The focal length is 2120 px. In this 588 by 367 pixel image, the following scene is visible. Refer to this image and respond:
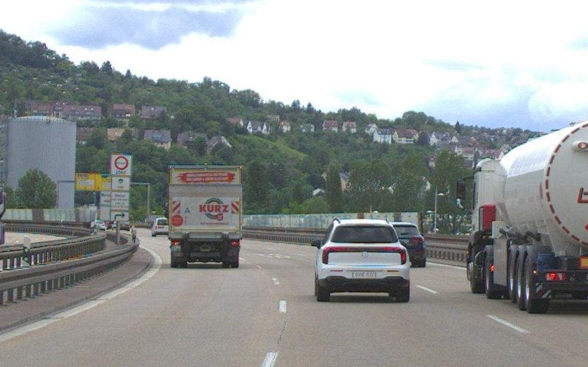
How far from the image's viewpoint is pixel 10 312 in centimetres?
3354

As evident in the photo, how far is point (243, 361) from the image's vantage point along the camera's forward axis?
2356 centimetres

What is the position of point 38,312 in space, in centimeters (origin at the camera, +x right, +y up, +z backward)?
(-408, -205, -3386)

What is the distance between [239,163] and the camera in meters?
72.5

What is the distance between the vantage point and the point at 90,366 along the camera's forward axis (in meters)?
22.6

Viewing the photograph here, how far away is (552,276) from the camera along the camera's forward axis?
37150 mm

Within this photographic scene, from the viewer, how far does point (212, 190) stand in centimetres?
7233

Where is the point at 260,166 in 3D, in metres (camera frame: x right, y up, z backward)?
(-1.15, 0.56, -72.21)

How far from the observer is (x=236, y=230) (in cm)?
7228

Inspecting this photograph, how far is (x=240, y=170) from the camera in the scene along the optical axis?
72.4 meters

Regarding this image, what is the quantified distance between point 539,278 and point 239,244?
1392 inches

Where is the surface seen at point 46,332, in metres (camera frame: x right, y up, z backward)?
(-3.43, -2.05, -29.40)

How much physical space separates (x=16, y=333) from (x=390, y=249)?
13.2m

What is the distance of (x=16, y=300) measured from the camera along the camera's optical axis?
1452 inches
